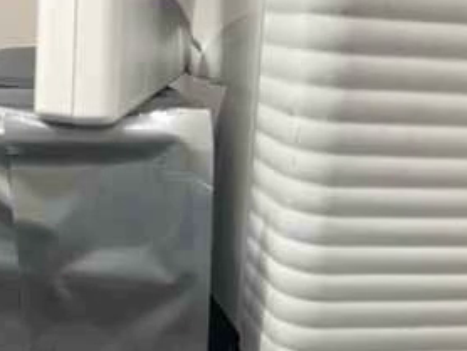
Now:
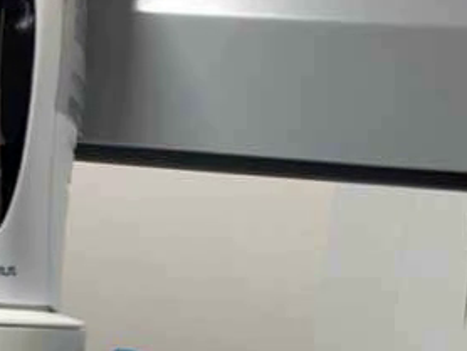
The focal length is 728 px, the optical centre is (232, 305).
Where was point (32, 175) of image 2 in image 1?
out of view
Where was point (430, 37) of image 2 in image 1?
out of view
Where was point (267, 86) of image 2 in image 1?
out of view
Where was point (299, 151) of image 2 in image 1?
out of view
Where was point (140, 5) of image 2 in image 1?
out of view
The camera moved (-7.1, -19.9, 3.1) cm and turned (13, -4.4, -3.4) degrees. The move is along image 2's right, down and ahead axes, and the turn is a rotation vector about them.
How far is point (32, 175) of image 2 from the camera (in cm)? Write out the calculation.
Same point in image 1: out of view, so can't triangulate
Depth: about 12.6 cm
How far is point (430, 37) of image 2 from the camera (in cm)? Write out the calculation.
Same point in image 1: out of view, so can't triangulate
Depth: about 19.0 cm
